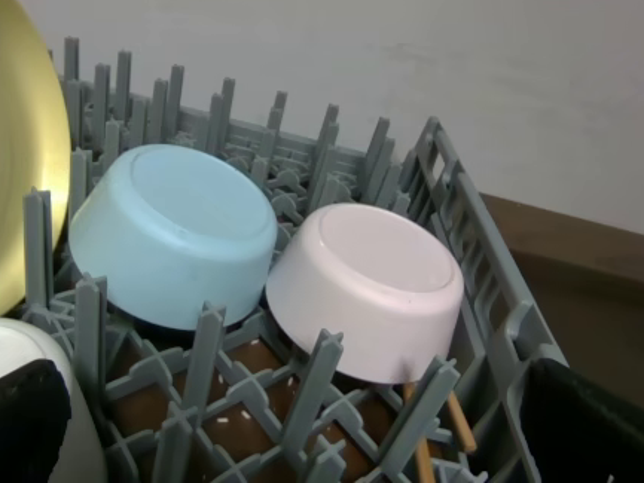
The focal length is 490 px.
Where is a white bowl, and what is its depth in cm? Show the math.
Pixel: (365, 281)
Edge pixels: (291, 244), (449, 341)
Span in pixels = √((449 - 291)² + (341 - 244)²) = 185 px
Actual span ≈ 9.9 cm
Distance = focal length · actual span / span in pixels = 490 · 9.9 / 185 = 26.2 cm
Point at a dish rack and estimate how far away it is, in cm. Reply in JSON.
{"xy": [507, 327], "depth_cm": 25.9}
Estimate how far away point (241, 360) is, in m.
0.300
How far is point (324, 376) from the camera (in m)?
0.217
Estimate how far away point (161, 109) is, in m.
0.482
